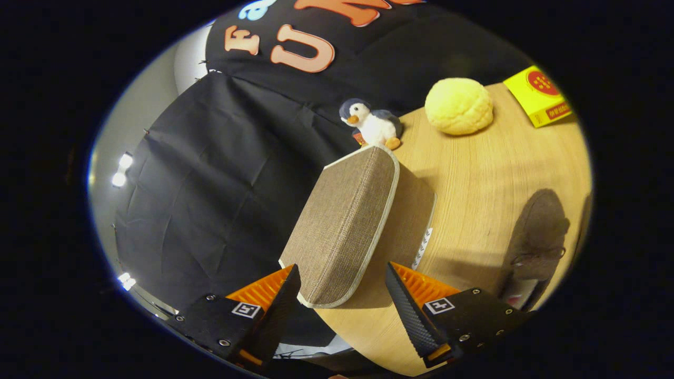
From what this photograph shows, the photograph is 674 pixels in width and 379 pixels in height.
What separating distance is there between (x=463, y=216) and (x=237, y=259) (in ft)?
3.260

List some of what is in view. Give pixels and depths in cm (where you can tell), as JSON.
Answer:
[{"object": "brown fabric storage box", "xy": [408, 208], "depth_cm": 25.7}, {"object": "small plush penguin", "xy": [374, 126], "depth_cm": 47.8}, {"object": "brown lace-up shoe", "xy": [537, 237]}, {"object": "yellow carton", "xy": [537, 95]}, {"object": "pale-trimmed lid", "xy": [342, 226], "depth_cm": 19.8}, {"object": "wooden table", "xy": [474, 173], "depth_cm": 25.8}]

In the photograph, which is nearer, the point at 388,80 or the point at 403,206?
the point at 403,206

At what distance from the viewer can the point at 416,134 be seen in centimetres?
45.8

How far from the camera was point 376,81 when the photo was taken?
0.537 metres

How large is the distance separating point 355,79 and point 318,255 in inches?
29.50

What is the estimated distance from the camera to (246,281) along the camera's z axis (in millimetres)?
746

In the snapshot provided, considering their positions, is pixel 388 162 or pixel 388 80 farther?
pixel 388 80

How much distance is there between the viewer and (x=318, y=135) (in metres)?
0.926

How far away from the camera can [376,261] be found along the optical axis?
0.219 metres

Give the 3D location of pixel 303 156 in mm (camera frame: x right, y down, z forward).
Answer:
(-237, -275, 997)

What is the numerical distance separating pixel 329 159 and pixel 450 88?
32.55 inches

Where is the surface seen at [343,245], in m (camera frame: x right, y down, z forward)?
(0.001, 0.064, 0.189)

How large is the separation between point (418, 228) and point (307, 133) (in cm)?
87.6

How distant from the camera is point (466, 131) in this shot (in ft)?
0.908

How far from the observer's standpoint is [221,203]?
0.763 metres

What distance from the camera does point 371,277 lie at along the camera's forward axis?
0.707 ft

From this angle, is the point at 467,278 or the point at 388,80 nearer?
the point at 467,278
